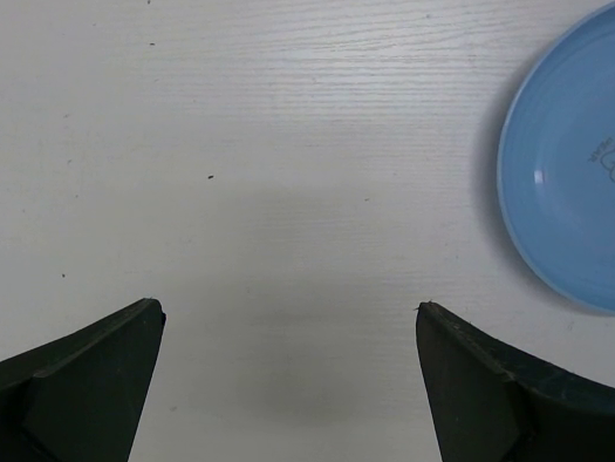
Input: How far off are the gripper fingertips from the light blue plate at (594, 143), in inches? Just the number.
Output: 10.4
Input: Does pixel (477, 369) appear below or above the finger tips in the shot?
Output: below
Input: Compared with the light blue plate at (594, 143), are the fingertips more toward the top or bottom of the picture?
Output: bottom
